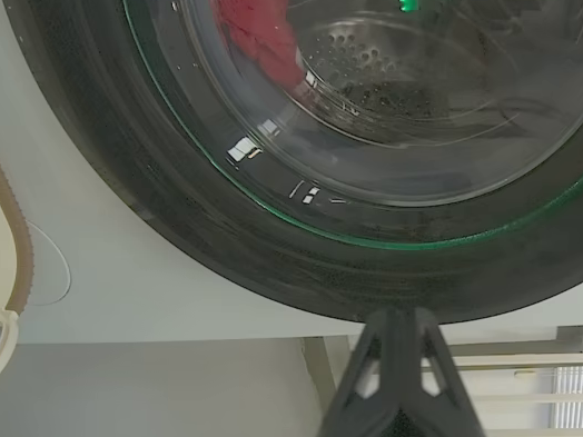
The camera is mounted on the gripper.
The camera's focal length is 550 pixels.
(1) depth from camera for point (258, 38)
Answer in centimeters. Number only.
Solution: 43.3
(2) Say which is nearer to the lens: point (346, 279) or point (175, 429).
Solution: point (346, 279)
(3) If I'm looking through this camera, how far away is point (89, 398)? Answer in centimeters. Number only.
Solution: 78.5
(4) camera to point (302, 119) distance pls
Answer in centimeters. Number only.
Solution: 45.8
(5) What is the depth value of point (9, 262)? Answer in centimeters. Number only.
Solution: 49.3
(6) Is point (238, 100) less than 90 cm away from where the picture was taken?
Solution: Yes
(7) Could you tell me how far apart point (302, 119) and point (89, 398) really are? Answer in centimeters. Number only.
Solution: 53.8
